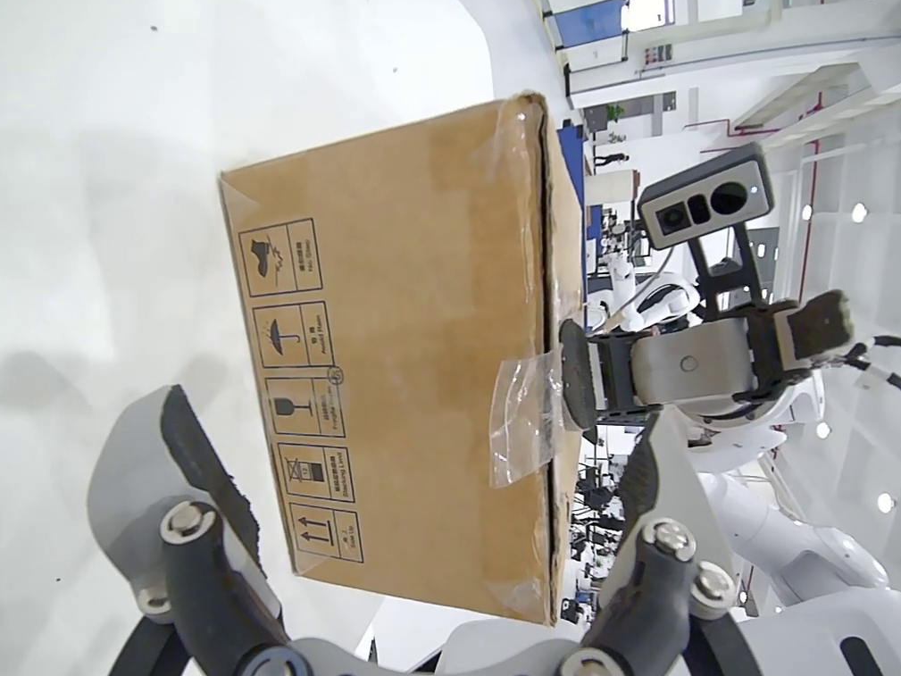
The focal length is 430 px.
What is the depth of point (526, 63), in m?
4.130
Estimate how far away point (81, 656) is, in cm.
15.3
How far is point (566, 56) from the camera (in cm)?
540.4
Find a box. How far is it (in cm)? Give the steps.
Location: (408, 271)
Endpoints: (387, 130), (476, 610)
Size in the image = sqrt((476 - 387)^2 + (610 - 130)^2) = 488 px
True size: about 23.3 cm
Distance from the camera = focal length * true size / size in the image = 430 * 23.3 / 488 = 20.5 cm
